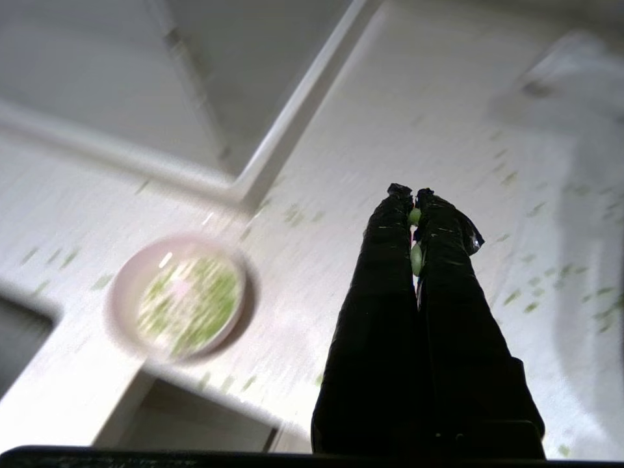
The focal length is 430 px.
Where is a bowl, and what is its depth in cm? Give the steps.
Location: (175, 299)
Edge pixels: (149, 356), (205, 238)
Size in the image = √((205 − 149)² + (356 − 238)²) = 131 px
Real size ≈ 13.2 cm
Depth = focal length × real size ÷ size in the image = 430 × 13.2 ÷ 131 = 43.3 cm
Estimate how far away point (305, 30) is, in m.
0.535
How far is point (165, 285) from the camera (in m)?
0.443
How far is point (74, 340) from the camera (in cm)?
41.3
